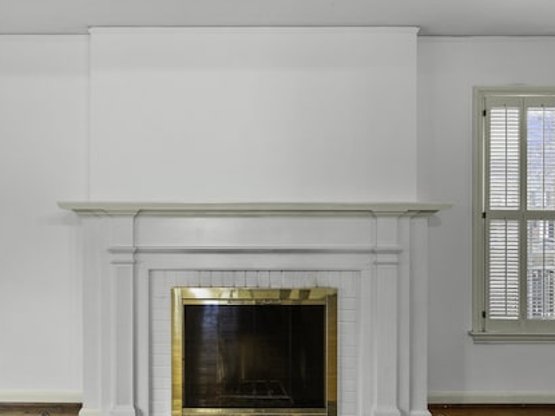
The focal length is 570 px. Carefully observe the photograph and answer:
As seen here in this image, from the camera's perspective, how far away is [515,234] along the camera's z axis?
397 centimetres

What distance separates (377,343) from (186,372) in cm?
119

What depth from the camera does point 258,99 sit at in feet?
11.9

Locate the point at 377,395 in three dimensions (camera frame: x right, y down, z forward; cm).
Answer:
(60, 113, 347)

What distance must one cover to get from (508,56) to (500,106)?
34cm

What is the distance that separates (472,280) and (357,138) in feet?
4.15

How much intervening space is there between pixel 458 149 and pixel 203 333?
2089 mm

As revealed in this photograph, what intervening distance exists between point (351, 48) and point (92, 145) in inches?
67.7

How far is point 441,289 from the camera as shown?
155 inches

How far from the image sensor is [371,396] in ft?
11.5

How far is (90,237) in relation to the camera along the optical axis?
3.43 metres

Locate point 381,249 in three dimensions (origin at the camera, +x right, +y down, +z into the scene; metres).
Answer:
(0.62, 0.25, 3.50)

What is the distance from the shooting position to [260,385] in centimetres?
351

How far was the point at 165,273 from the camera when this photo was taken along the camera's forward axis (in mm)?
3478

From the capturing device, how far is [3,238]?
3.66m

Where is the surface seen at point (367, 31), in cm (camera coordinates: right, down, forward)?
(55, -109, 367)

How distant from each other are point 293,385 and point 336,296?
620mm

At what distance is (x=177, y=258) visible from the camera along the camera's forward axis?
3.46 m
